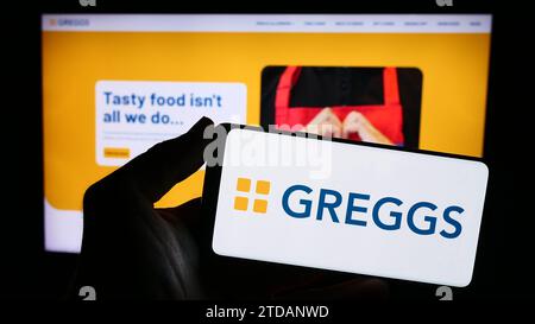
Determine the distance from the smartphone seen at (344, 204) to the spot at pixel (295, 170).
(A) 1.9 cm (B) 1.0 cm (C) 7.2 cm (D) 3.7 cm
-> D
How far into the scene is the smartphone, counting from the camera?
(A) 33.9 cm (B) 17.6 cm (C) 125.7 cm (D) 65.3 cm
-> A
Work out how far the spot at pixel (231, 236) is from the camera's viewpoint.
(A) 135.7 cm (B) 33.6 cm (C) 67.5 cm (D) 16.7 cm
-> B
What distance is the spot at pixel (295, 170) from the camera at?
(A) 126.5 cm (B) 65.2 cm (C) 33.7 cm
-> C
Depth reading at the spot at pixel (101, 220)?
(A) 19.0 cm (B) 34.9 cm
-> B
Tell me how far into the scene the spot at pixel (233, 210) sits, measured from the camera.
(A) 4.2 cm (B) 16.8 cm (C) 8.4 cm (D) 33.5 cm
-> D
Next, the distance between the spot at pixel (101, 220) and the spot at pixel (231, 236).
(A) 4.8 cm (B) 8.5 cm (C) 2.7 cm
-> B
